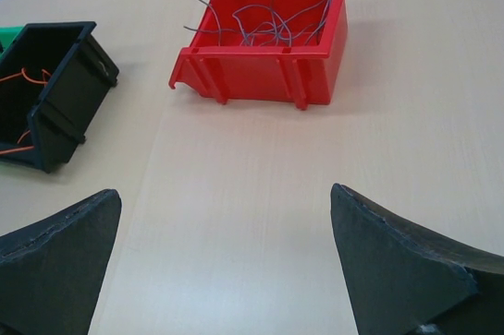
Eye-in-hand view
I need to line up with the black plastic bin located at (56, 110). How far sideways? 7 inches left, approximately.
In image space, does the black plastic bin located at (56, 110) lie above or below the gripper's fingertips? The black plastic bin located at (56, 110) appears above the gripper's fingertips in the camera image.
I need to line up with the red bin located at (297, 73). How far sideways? Estimate: 2 inches right.
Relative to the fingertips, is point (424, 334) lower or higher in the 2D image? In the 2D image, point (424, 334) appears lower than the fingertips.
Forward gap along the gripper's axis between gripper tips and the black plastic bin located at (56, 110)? It's 8 inches.
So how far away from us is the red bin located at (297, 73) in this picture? Looks like 12 inches.
